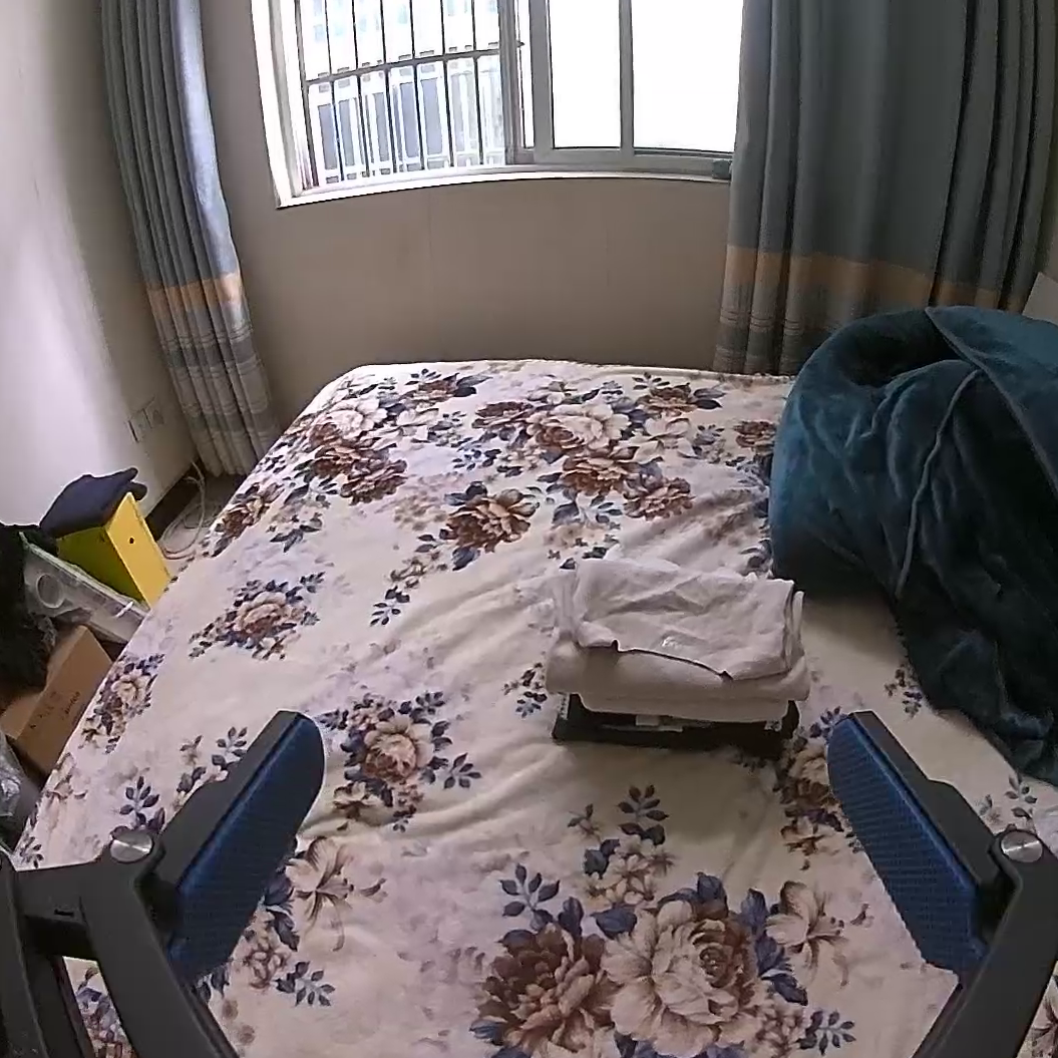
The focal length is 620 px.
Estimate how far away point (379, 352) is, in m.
1.696
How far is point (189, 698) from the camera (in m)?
0.735
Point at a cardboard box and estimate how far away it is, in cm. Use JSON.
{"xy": [85, 670], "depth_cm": 109.3}
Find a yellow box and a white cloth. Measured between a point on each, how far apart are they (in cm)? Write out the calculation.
Yellow box: at (118, 553), depth ≈ 124.5 cm
White cloth: at (731, 625), depth ≈ 67.1 cm
Offset in the image plane ≈ 132.7 cm
Depth offset = 124.5 − 67.1 = 57.4 cm
Distance = √(offset in the image plane² + depth offset²) = √(132.7² + 57.4²) = 144.6 cm
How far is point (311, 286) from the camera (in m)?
1.573
